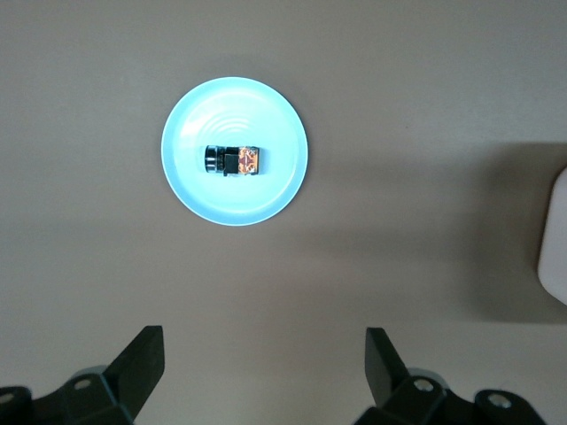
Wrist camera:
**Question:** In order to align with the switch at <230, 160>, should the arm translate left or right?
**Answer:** Left

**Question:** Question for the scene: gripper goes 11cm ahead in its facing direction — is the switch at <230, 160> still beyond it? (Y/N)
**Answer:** Y

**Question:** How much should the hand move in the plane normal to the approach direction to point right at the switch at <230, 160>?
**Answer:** 5.9cm to the left; 10.8cm up

